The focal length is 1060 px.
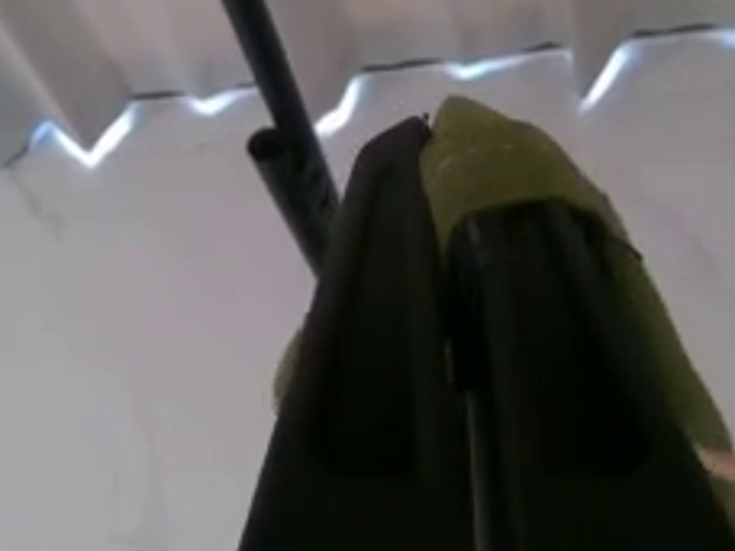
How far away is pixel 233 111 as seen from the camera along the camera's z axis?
1.660 metres

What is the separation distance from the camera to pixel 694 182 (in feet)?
4.624

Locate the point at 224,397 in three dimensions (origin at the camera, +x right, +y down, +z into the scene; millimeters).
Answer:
(-189, 158, 1397)

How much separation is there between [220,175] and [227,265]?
16.8cm

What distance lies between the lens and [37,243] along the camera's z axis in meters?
1.619

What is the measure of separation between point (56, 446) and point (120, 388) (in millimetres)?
112

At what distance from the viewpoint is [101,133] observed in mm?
1686

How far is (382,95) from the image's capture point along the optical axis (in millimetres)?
1610

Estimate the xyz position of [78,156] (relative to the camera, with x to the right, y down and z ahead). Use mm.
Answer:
(-471, -197, 1690)

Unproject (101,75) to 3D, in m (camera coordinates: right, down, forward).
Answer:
(-0.423, -0.319, 1.634)

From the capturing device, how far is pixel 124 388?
144.2 cm

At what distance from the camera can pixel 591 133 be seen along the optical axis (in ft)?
4.863

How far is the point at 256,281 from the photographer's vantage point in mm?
1487

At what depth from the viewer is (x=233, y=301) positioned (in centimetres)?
147.5
